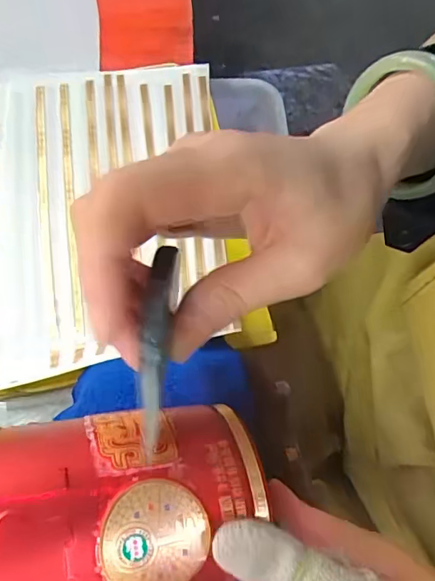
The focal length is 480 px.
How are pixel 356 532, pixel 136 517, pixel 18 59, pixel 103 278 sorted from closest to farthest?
pixel 103 278
pixel 136 517
pixel 356 532
pixel 18 59

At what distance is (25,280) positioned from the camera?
1.032 ft

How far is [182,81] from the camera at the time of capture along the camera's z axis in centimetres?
38.6

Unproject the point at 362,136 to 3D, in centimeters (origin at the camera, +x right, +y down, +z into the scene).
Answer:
(6.2, -6.6, 21.7)

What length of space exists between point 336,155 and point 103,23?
31.1 cm

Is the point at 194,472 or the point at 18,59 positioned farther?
the point at 18,59

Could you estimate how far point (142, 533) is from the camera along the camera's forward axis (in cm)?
15.7

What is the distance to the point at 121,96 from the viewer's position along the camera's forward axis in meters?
0.374

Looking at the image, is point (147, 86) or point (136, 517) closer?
point (136, 517)

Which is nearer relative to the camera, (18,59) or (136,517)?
(136,517)

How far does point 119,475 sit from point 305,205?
11.5 cm

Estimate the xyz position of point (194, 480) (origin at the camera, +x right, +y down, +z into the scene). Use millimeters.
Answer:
(-9, 70, 171)

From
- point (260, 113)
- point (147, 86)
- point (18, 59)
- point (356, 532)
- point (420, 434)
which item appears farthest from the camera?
point (260, 113)

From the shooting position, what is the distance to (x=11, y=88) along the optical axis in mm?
367

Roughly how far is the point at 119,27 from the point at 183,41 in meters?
0.056

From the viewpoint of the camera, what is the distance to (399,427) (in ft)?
0.992

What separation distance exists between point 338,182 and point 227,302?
0.202 ft

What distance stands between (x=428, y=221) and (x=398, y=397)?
4.42 inches

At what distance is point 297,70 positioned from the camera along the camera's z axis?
127.0cm

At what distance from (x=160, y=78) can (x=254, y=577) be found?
351 millimetres

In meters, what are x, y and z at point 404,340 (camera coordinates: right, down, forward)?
(0.127, 0.035, 0.338)

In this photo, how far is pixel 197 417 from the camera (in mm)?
202

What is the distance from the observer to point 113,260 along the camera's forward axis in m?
0.138
